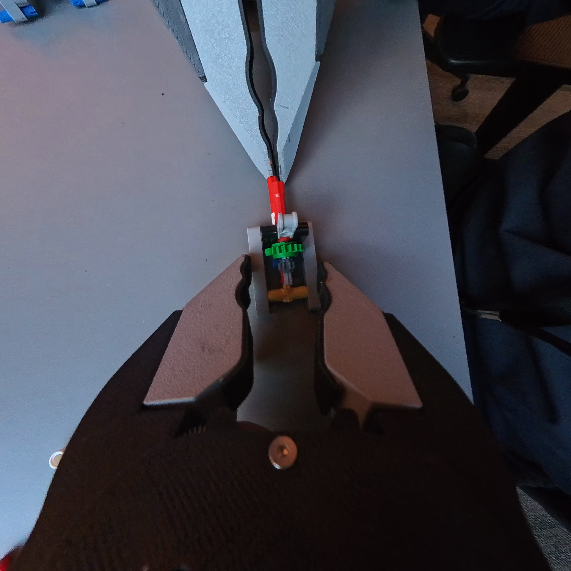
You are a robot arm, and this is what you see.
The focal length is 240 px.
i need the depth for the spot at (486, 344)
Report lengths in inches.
7.5 in
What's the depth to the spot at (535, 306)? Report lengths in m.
0.152 m
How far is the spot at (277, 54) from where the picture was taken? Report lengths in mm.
114 mm
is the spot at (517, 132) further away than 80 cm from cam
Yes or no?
Yes
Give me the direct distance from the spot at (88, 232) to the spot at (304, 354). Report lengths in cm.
15.1 cm
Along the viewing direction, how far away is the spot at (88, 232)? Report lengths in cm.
14.7 cm
